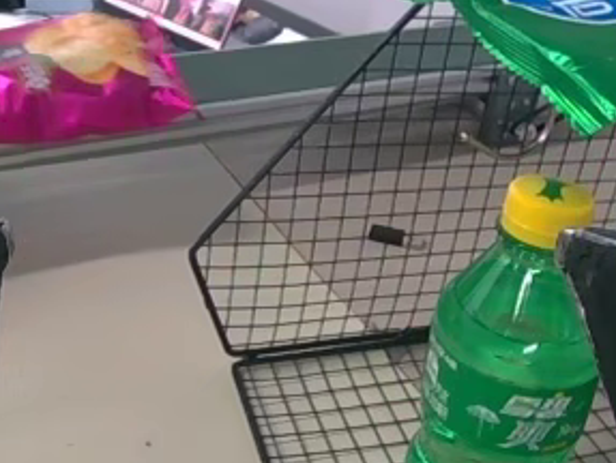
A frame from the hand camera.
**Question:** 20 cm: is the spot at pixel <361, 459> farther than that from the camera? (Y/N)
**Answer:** Y

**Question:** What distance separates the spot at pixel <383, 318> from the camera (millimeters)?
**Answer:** around 475 mm

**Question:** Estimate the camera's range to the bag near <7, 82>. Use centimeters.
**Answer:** around 44.0 cm

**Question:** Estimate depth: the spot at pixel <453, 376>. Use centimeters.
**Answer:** around 31.3 cm

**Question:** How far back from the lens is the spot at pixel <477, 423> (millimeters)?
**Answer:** around 314 mm

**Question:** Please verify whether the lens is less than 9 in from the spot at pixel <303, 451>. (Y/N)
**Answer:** N

